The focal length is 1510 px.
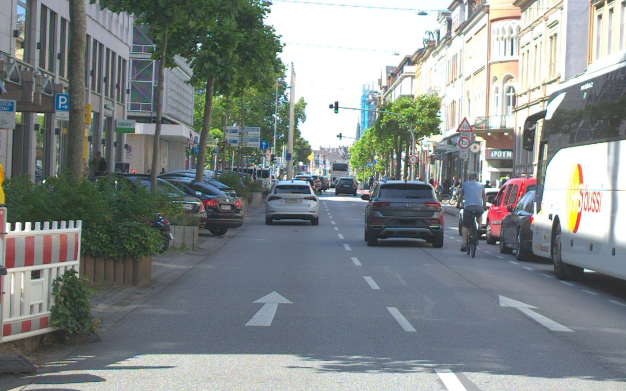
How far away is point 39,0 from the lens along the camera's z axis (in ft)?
197

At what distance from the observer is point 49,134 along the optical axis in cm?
6154

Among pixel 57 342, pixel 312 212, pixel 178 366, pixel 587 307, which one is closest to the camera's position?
pixel 178 366

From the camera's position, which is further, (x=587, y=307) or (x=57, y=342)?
(x=587, y=307)

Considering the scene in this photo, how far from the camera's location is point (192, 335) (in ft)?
48.0

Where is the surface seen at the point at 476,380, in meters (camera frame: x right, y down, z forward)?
(1.26, 1.41, 11.54)

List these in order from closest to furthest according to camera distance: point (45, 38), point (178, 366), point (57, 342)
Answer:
1. point (178, 366)
2. point (57, 342)
3. point (45, 38)

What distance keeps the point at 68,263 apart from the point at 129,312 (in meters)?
4.12

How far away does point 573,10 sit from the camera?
75.4 meters

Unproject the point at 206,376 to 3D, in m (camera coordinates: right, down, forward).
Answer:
(-0.82, 1.39, 11.63)

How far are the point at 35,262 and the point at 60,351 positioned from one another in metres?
1.07

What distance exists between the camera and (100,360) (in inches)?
491

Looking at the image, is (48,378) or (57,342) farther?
(57,342)

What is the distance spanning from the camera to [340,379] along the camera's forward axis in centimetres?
1156

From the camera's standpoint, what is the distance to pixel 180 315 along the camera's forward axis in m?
16.7

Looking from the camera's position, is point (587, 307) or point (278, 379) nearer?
point (278, 379)

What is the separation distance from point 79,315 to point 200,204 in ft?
75.3

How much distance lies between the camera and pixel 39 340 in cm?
1293

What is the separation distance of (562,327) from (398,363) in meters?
3.88

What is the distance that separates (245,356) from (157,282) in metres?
8.98

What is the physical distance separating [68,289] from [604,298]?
33.0ft

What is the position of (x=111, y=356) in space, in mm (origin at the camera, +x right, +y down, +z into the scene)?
(-1711, 1357, 12767)

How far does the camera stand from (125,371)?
11952mm
